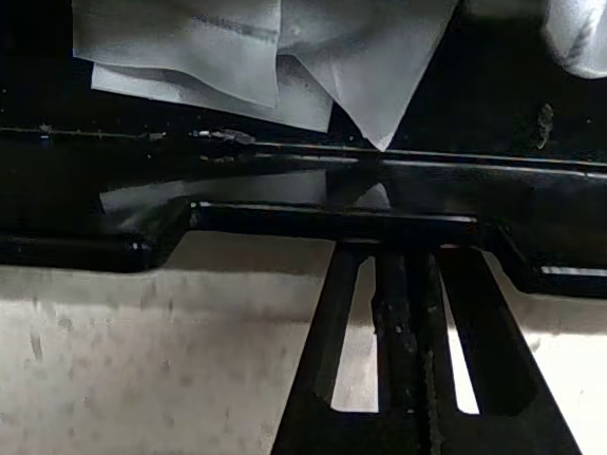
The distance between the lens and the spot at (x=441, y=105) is 13.6 cm.
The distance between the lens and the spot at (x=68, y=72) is 14.1 cm.
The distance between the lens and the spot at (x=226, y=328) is 15.1 cm.
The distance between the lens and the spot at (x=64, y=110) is 14.4 cm.
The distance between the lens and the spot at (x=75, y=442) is 16.3 cm.
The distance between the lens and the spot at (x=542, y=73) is 13.2 cm.
